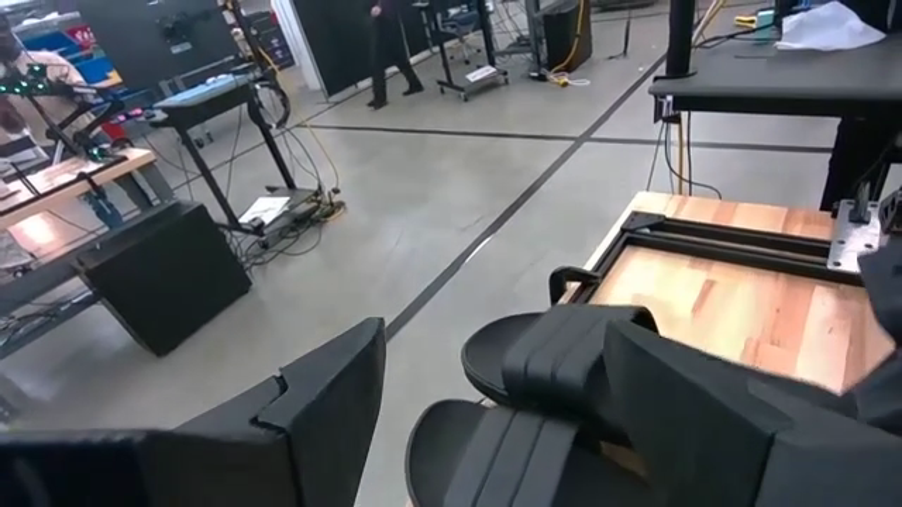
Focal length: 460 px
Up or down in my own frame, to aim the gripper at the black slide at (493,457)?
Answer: down
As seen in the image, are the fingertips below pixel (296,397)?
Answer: no
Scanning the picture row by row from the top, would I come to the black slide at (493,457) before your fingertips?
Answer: no
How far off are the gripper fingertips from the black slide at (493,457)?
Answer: 25.3 centimetres
